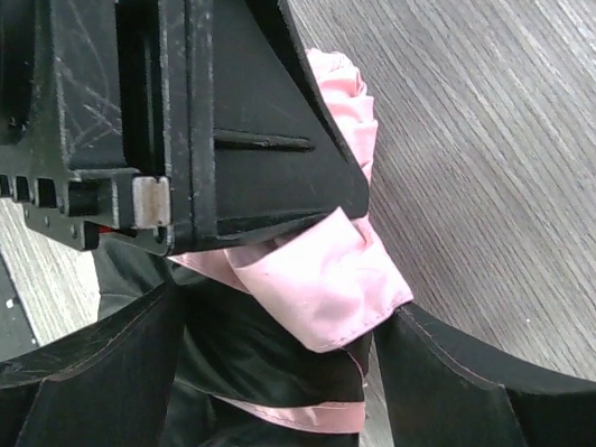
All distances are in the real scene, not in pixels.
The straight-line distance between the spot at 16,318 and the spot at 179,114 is 259 mm.
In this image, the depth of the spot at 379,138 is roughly 211 mm.
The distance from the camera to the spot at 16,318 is 268 mm.
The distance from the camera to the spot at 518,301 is 191 mm.
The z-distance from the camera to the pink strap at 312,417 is 139 mm.
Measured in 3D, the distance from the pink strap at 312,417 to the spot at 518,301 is 109 mm.
